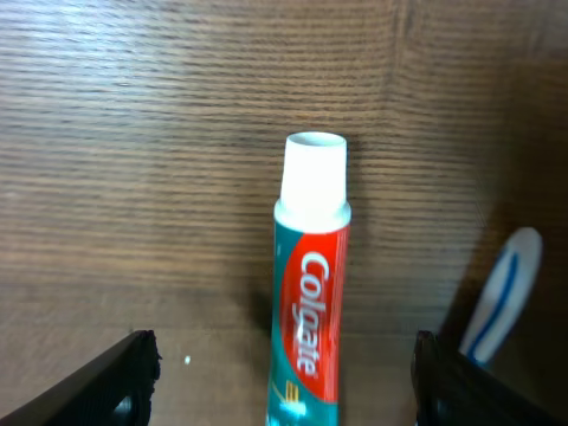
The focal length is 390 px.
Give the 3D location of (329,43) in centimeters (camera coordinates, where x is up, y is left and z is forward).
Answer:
(4.8, -1.3, 10.8)

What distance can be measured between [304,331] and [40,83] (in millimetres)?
107

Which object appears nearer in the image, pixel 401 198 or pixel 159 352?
pixel 401 198

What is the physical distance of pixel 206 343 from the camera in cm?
14.8

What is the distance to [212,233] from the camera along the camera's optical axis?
130mm

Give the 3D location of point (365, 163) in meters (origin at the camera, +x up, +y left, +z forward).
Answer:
(0.015, -0.026, 0.121)

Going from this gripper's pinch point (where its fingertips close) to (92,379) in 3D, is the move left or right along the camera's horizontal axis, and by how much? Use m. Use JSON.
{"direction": "left", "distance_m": 0.034}

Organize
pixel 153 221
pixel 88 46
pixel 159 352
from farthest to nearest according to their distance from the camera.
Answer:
pixel 159 352 → pixel 153 221 → pixel 88 46

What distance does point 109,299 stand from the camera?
5.56 inches

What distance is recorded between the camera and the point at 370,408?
6.34 inches

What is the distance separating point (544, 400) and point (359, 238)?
11.3 cm

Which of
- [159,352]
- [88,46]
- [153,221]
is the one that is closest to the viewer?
[88,46]

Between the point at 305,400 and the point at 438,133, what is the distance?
0.094 meters

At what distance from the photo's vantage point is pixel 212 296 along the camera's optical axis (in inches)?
5.51

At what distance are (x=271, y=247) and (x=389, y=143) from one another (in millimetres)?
52

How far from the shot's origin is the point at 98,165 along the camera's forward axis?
0.122 metres

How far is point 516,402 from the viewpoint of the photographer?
60 millimetres

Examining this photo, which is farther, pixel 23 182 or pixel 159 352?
pixel 159 352

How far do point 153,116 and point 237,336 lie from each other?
0.279 feet

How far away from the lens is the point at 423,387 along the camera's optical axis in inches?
3.46

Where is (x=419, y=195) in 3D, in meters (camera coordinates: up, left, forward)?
(0.006, -0.044, 0.124)

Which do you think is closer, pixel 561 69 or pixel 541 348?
pixel 561 69

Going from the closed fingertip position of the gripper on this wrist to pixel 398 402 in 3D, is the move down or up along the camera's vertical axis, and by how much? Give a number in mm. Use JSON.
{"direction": "down", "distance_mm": 46}

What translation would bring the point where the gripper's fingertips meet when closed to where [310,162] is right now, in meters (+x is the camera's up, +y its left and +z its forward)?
(0.047, -0.007, 0.007)

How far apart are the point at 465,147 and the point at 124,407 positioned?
0.379 ft

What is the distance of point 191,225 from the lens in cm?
12.9

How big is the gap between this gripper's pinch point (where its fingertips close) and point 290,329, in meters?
0.021
